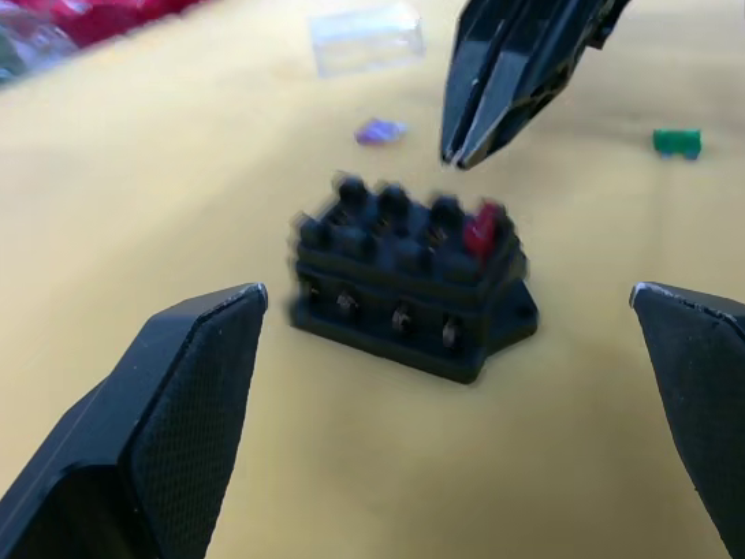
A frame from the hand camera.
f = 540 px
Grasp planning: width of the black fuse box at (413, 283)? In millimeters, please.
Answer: Somewhere near 48 mm.
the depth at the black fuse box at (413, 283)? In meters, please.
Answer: 0.150 m from the camera.
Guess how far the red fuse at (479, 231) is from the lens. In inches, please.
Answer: The camera is 5.7 in from the red fuse at (479, 231).
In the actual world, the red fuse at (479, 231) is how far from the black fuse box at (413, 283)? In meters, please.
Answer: Close to 0.023 m.
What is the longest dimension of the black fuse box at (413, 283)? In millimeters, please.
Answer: It's about 74 mm long.
